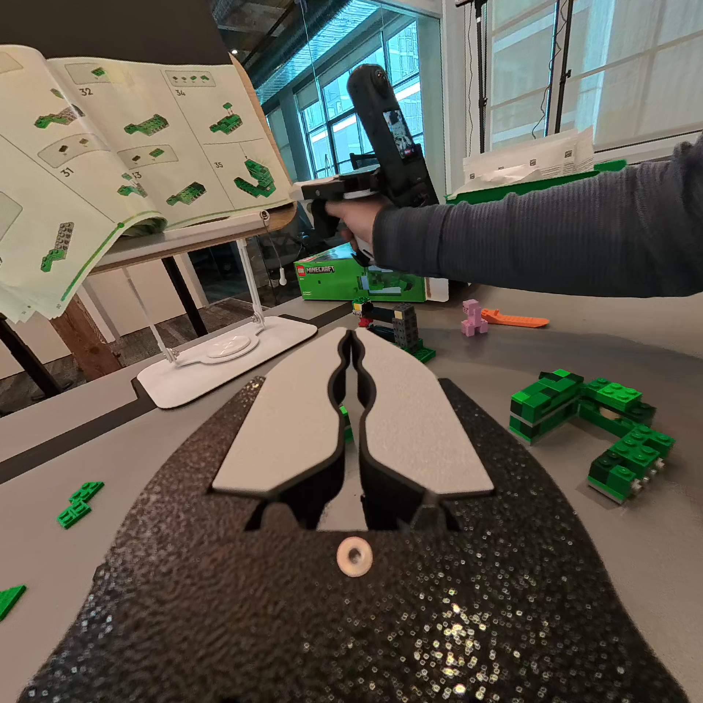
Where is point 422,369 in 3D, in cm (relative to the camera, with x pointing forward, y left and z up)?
(10.0, -2.4, -0.6)

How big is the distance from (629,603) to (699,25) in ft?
14.714

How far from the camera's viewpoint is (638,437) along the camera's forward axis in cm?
16.4

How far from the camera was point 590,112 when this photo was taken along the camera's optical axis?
3.037 meters

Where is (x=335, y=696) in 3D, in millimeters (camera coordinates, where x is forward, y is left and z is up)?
(37, 2, -43)

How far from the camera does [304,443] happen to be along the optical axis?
0.074 meters

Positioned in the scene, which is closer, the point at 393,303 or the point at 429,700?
the point at 429,700

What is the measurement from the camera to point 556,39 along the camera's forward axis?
9.316ft

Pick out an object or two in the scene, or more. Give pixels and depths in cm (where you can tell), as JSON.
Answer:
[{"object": "green L-shaped build", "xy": [548, 404], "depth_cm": 18.6}, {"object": "white stand", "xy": [228, 353], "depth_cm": 40.4}, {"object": "booklet", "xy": [133, 152], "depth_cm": 30.9}, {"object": "small green brick", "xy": [345, 422]}, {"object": "green set box", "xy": [361, 277], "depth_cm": 49.7}, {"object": "grey table", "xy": [644, 560], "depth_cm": 13.1}]

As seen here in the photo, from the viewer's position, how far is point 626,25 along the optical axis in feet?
8.714

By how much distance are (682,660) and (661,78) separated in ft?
14.653

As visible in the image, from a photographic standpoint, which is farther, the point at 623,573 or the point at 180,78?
the point at 180,78

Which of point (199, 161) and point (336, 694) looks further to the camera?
point (199, 161)

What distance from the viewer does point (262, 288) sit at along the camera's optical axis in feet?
11.839

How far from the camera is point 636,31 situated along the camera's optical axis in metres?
2.628

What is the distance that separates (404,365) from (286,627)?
7.5 centimetres

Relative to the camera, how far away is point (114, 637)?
0.135ft

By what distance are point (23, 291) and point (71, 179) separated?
10.2 centimetres
